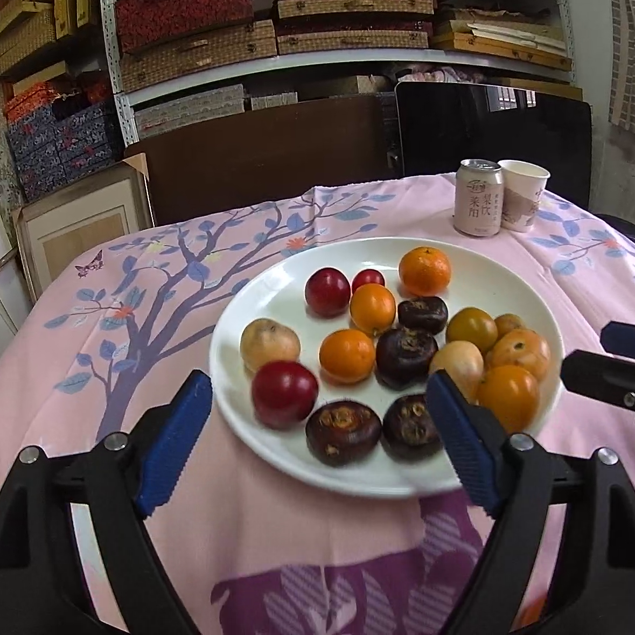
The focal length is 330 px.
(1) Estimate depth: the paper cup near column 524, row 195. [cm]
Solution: Roughly 34.9 centimetres
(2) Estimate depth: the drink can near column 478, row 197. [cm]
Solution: Roughly 35.6 centimetres
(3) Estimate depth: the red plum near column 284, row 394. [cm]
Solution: Roughly 17.9 centimetres
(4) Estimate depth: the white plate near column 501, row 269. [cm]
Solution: Roughly 26.5 centimetres
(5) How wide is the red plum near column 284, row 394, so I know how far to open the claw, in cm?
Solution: Roughly 3.9 centimetres
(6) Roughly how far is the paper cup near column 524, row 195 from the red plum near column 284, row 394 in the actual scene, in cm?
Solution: Roughly 37.3 centimetres
